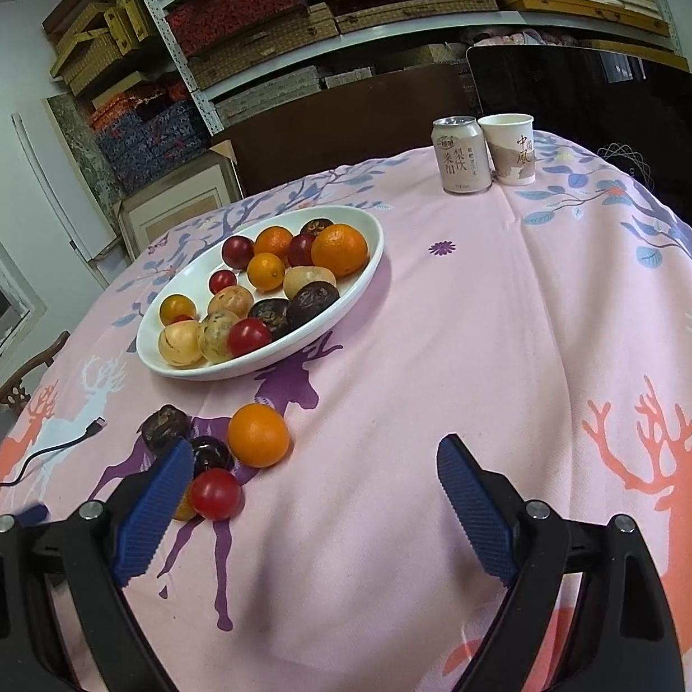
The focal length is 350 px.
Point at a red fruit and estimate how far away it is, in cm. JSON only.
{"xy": [250, 334], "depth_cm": 22.6}
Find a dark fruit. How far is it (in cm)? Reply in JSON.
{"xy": [315, 296], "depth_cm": 22.5}
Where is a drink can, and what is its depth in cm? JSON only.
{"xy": [461, 152], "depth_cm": 32.0}
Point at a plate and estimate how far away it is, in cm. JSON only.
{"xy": [191, 281], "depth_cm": 38.6}
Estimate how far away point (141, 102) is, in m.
1.104
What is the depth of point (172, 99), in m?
1.116
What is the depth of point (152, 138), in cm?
115.8
